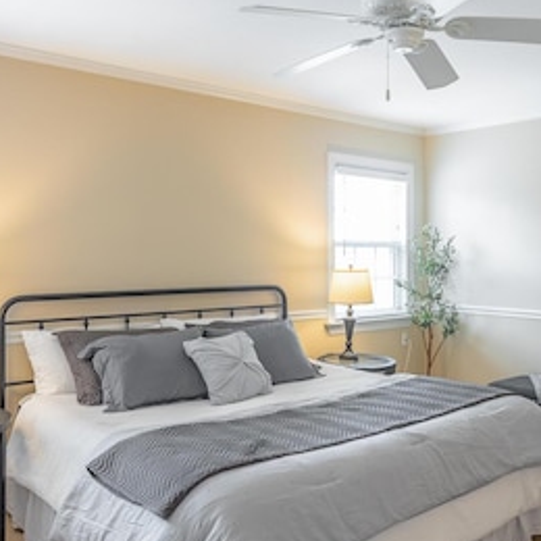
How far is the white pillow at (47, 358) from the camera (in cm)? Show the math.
Opposite edges: (39, 329), (56, 395)
True size ≈ 36.7 cm
Size in the image = √((56 - 39)² + (395 - 329)²) = 68 px
Focal length ≈ 670 px
Depth = focal length × true size / size in the image = 670 × 36.7 / 68 = 361.6 cm
